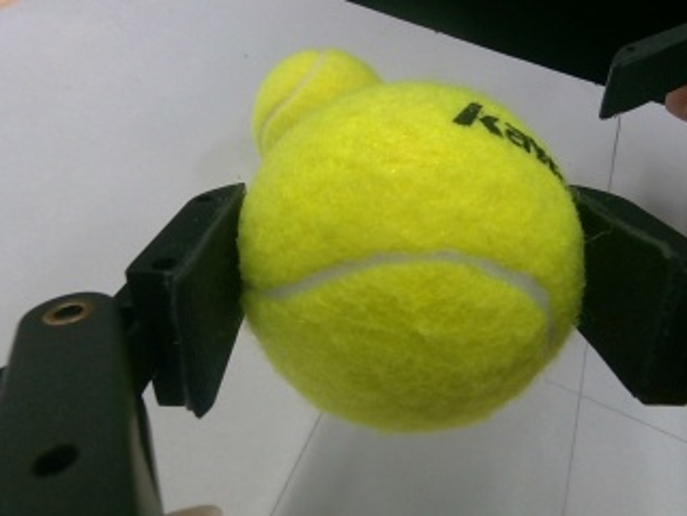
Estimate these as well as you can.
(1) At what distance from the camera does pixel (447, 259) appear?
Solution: Roughly 0.060 m from the viewpoint.
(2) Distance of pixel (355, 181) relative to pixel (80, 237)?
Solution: My estimate is 0.189 m.
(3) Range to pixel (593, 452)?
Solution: Depth: 0.172 m.
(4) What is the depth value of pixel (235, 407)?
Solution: About 0.173 m from the camera.
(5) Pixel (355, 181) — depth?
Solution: Roughly 0.063 m from the viewpoint.
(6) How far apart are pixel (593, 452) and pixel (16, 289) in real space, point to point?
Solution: It's about 0.236 m.
